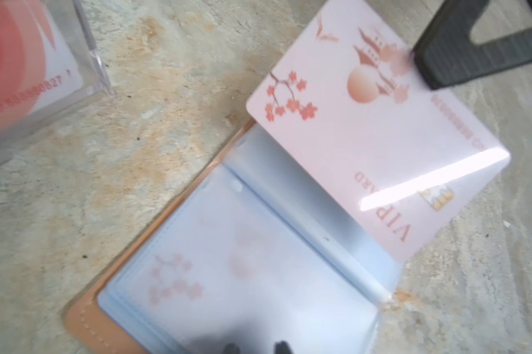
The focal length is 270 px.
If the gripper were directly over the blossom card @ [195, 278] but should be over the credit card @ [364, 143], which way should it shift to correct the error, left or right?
right
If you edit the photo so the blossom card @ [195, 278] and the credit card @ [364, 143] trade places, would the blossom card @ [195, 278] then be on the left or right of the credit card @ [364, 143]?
right
